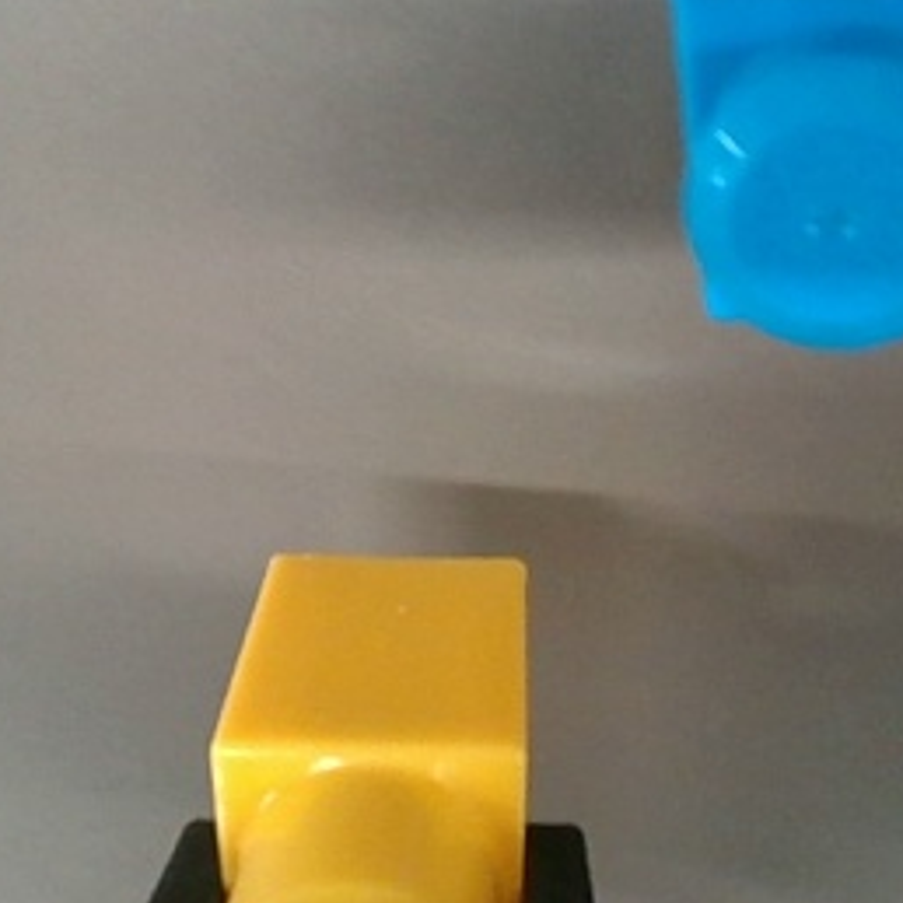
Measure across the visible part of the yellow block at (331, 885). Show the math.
Actual span ≈ 2.9 cm
Opposite edges: (225, 885), (519, 885)
Span in pixels = 519 − 225 = 294 px
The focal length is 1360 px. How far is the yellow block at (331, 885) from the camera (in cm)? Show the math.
Depth = focal length × actual span / span in pixels = 1360 × 2.9 / 294 = 13.4 cm
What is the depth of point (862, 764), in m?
0.20
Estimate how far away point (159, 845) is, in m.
0.25
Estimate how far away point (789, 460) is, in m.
0.18
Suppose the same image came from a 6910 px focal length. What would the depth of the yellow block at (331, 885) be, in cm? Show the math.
Depth = focal length × actual span / span in pixels = 6910 × 2.9 / 294 = 68.2 cm
